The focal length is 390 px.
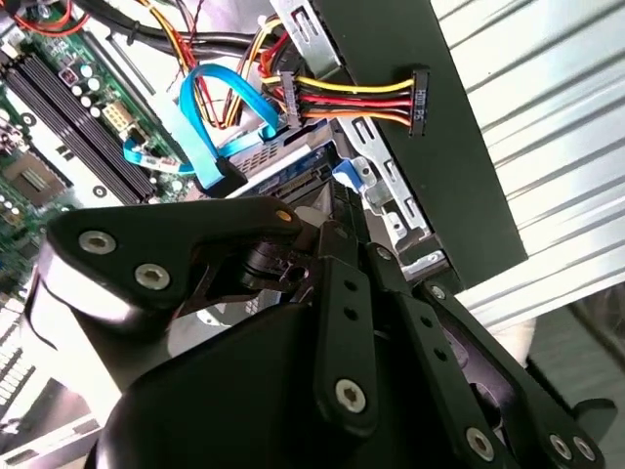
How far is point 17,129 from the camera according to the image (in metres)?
0.309

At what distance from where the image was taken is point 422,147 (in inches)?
6.51

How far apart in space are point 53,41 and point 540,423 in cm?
35.8

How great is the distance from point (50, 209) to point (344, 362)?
377 mm

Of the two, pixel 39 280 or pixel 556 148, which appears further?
pixel 556 148

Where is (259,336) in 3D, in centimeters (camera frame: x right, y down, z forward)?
(-1.0, 2.1, 7.7)

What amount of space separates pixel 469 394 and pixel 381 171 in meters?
0.116

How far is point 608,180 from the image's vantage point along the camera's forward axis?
0.376 m

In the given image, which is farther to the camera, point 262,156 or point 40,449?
point 40,449

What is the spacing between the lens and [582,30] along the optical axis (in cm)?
30.4

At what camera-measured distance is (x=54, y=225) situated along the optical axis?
0.228 feet

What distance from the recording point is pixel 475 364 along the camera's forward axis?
105 mm

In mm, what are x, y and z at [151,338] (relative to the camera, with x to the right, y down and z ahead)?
(-30, 20, 72)

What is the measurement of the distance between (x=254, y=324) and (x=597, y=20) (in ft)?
1.225

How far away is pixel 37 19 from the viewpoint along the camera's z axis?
27.2cm

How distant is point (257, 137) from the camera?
9.77 inches

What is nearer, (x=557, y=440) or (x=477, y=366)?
(x=557, y=440)

